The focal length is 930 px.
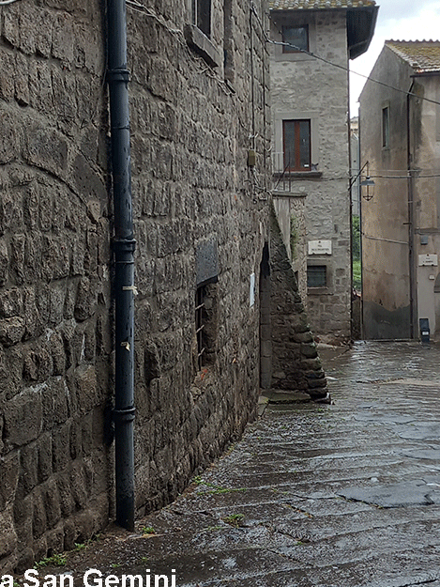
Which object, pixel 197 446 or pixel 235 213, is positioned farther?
pixel 235 213

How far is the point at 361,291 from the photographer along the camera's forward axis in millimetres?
33399

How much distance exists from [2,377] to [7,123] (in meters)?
0.90

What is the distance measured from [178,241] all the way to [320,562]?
234 cm

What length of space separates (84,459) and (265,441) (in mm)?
4052

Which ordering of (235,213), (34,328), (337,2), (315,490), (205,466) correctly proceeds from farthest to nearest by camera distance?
(337,2), (235,213), (205,466), (315,490), (34,328)

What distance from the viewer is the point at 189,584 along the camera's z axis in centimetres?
350

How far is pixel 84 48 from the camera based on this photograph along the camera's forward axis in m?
4.01

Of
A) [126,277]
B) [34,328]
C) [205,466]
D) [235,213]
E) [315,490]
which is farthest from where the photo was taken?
[235,213]

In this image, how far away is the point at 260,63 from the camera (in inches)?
415

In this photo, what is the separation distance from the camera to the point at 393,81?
29122 mm

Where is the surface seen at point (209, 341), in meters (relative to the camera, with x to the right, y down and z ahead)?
(-0.07, 0.35, 6.94)

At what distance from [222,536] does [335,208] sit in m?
20.3

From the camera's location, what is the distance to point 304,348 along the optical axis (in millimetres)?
11023

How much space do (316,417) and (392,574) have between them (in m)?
6.05

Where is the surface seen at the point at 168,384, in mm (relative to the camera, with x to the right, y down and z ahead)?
(-283, 498, 5196)

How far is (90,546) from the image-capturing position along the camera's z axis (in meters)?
4.02

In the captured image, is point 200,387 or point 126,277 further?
point 200,387

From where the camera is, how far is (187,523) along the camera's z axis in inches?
182

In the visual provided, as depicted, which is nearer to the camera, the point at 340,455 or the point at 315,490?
the point at 315,490

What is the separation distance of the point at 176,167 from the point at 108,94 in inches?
51.7

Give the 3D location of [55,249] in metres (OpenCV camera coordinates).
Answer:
(-0.66, -0.18, 3.74)

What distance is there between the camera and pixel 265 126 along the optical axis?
1092cm
